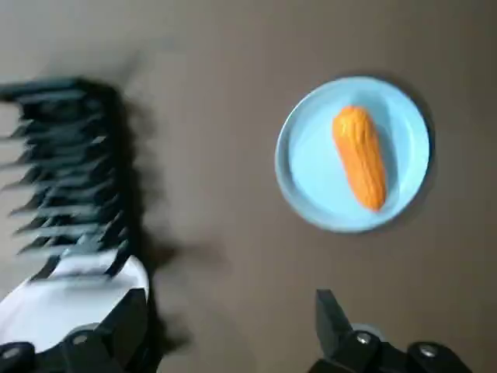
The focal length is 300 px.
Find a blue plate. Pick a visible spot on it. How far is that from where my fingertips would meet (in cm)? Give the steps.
Where the fingertips would meet: at (233, 293), depth ≈ 15.6 cm
Blue plate: at (313, 183), depth ≈ 39.0 cm
Forward = object depth − fingertip depth = 39.0 − 15.6 = 23.4 cm
Right of the fingertips ≈ 9.1 cm
Down from the fingertips ≈ -6.1 cm
Straight-line distance = √(forward² + right² + down²) = √(23.4² + 9.1² + (-6.1)²) = 25.8 cm
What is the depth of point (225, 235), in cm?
40.9
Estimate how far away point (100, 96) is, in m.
0.353
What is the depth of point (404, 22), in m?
0.348
